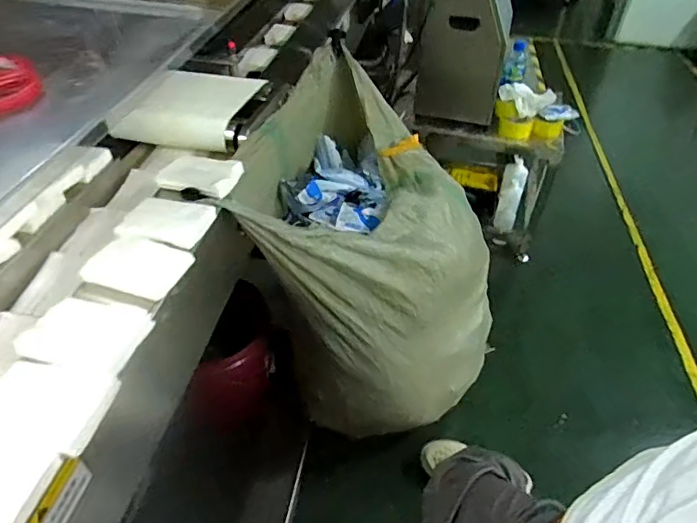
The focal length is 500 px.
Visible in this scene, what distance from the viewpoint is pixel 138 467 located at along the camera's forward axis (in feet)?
3.929

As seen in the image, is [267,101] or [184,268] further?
[267,101]

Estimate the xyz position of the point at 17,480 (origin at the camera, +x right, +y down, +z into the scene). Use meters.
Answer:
(-0.255, 0.169, 0.403)

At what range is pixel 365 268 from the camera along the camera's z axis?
86.7cm

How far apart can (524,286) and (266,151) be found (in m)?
1.373

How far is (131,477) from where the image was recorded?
1192 millimetres

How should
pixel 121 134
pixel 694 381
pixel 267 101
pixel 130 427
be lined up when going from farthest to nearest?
pixel 694 381 > pixel 130 427 > pixel 267 101 > pixel 121 134

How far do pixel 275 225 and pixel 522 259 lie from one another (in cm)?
141.2

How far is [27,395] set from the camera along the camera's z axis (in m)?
0.461

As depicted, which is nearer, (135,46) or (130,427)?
(135,46)

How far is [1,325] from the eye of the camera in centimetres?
57.9

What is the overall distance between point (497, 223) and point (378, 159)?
1049 millimetres

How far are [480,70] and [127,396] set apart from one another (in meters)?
1.350

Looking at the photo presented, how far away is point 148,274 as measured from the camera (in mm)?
572

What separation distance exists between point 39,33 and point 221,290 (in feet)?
2.243

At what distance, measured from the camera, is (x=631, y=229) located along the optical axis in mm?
2049

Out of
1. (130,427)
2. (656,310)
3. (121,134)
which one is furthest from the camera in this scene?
(656,310)

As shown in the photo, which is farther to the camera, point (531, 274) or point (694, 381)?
point (531, 274)

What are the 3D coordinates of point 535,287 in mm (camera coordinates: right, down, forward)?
(721, 100, 1908)

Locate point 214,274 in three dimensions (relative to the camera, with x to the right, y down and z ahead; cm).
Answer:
(-33.8, 3.1, 128.9)

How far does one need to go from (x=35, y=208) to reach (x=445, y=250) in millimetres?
687

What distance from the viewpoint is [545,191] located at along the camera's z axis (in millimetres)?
1746

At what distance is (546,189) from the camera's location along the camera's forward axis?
5.645ft
